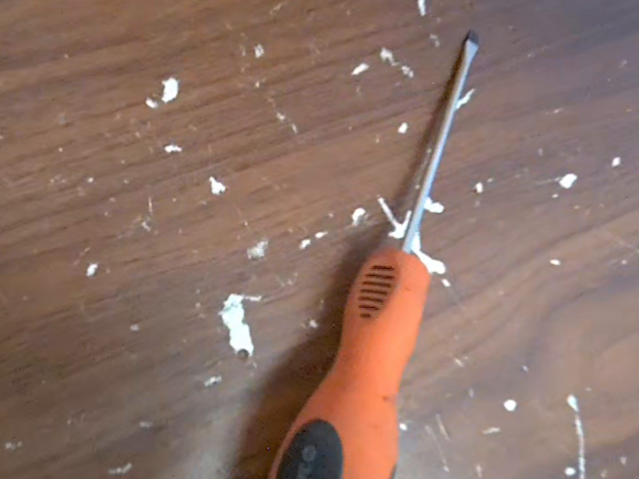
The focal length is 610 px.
Query: Say the depth of pixel (566, 46). Give it in mm. Answer in JSON.
Result: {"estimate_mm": 214}
Query: Work out how far pixel (59, 244) is from the camera's viewpoint. Give it in mm. Answer in JSON.
Result: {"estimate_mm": 130}
Query: Which has more distance from the camera: pixel (616, 285) or pixel (456, 220)? Answer in JSON.
Result: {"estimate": "pixel (616, 285)"}
Query: Quick one: depth of pixel (396, 212)? Give it in mm. Answer in JSON.
Result: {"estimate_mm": 175}
Query: Which is nearer to the camera, would you say: pixel (210, 313) or pixel (546, 261)? Answer in JSON.
Result: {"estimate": "pixel (210, 313)"}
Query: Distance from pixel (546, 261) to pixel (616, 285)? Give it in mm. Answer in JSON.
Result: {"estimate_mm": 30}
Query: need distance pixel (59, 244) to pixel (210, 313)
Give it in mm. Answer in JSON.
Result: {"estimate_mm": 39}
